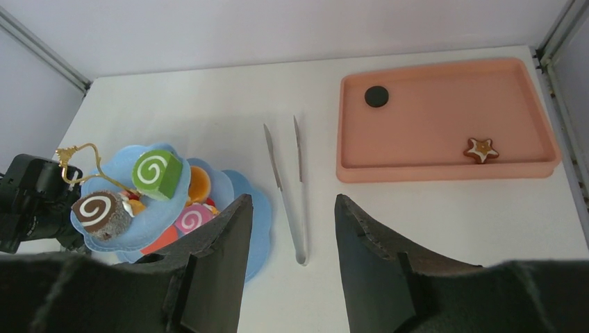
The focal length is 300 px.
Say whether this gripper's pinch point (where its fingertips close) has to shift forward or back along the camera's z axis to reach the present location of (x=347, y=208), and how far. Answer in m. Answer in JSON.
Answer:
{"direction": "back", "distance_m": 0.030}

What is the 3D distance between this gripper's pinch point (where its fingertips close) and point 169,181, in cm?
27.1

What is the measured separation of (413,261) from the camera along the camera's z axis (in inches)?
2.76

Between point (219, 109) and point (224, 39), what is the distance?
161 mm

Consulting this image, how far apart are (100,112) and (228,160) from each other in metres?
0.436

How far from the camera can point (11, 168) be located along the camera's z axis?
0.412 m

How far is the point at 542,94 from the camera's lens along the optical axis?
56.4 centimetres

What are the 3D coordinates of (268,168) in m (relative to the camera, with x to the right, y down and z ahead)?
(-0.057, 0.005, 0.598)

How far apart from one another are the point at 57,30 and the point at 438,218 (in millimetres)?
954

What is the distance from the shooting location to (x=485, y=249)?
45.0 cm

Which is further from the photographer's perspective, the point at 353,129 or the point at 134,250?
the point at 353,129

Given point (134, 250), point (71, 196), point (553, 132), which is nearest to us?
point (134, 250)

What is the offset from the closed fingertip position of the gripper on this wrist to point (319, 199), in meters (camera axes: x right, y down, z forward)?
(0.043, 0.043, 0.396)

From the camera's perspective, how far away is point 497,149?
19.67 inches

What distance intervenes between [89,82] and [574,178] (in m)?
1.184

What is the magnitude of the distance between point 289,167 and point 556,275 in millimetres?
558

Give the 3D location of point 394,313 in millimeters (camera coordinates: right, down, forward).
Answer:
(21, 31, 62)

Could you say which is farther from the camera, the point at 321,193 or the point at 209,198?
the point at 321,193

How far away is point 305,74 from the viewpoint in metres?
0.690

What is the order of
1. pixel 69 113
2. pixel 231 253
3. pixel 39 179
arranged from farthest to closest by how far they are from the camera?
1. pixel 69 113
2. pixel 39 179
3. pixel 231 253

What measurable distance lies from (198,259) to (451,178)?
51.7cm

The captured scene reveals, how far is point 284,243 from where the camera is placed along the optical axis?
52.3cm

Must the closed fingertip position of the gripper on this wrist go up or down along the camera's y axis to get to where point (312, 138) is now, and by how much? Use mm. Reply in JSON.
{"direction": "up", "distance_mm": 74}

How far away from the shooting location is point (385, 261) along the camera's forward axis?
70mm

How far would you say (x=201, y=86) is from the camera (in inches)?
29.56

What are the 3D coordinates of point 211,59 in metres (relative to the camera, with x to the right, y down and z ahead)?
(-0.216, -0.272, 0.754)

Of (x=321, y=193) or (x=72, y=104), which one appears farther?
(x=72, y=104)
